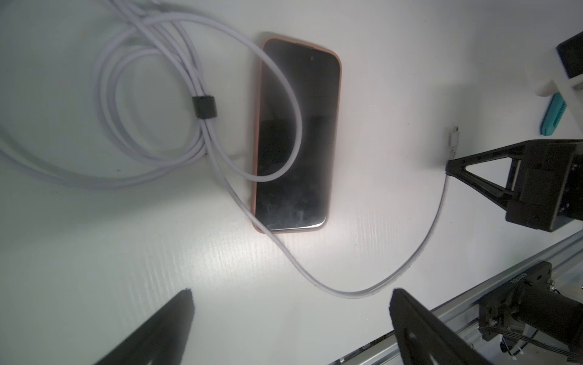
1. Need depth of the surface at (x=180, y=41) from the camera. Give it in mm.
145 mm.
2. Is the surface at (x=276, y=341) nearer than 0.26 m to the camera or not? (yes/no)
Yes.
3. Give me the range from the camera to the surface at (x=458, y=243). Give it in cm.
29.1 cm.
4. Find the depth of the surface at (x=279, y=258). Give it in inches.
7.6 in.
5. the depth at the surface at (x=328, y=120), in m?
0.182 m.
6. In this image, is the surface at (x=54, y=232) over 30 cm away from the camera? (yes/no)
No.
